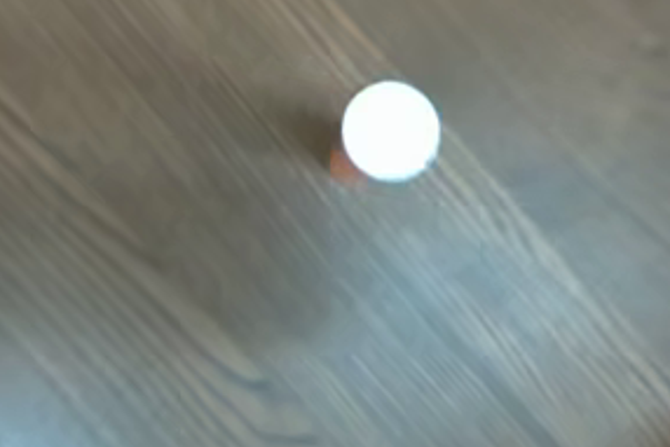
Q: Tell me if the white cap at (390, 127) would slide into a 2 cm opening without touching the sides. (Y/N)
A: N.
